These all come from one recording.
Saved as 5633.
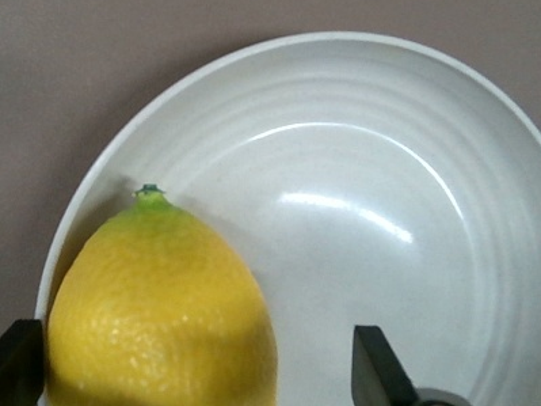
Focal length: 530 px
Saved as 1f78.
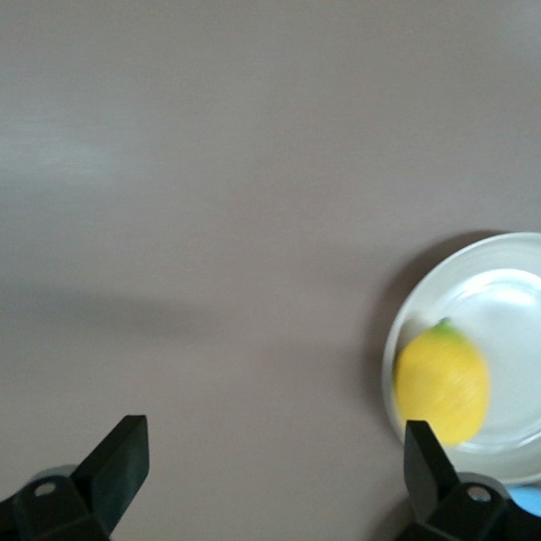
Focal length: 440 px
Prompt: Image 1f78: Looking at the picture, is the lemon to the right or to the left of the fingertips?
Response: right

